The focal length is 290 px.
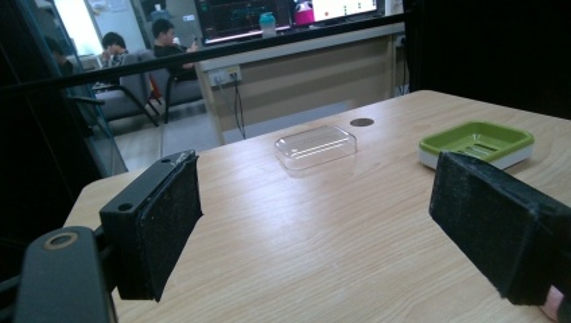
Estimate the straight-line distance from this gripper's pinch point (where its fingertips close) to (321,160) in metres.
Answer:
0.37

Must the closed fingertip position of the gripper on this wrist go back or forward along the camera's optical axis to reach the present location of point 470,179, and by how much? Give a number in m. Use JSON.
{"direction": "back", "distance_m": 0.026}

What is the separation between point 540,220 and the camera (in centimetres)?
6.5

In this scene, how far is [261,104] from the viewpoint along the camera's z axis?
5.352 feet

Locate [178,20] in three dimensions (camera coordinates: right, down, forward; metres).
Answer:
(-1.247, -1.640, 3.378)

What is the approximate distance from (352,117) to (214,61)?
1065 millimetres

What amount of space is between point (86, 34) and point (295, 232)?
13.587 ft

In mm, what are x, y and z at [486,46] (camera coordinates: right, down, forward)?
(740, -425, 1066)

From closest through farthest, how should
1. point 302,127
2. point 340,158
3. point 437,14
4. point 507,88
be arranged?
1. point 340,158
2. point 302,127
3. point 507,88
4. point 437,14

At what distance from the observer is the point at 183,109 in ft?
10.99

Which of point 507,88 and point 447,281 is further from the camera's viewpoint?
point 507,88

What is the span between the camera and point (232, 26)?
1.78 meters

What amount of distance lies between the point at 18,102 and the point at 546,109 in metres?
1.79

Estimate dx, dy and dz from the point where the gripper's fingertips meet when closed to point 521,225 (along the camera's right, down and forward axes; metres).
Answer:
(0.046, 0.013, -0.043)

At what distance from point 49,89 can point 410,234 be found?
1220mm

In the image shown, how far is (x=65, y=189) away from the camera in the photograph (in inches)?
46.98

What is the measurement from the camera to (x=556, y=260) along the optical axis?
67 mm

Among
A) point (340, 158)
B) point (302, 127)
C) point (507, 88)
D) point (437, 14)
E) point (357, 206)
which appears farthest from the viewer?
point (437, 14)

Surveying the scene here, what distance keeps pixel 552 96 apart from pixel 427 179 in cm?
82.3

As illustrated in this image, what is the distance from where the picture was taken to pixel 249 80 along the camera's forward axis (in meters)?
1.56

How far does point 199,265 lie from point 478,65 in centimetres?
126.5

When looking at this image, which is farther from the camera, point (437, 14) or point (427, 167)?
point (437, 14)

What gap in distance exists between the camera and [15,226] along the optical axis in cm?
118.8

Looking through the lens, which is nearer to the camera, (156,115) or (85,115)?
(85,115)

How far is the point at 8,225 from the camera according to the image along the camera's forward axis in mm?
1179

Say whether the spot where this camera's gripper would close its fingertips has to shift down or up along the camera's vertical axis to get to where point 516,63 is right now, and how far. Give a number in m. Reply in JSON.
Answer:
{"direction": "up", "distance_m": 0.331}

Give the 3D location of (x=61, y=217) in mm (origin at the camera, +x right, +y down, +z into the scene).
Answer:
(-948, 235, 1225)
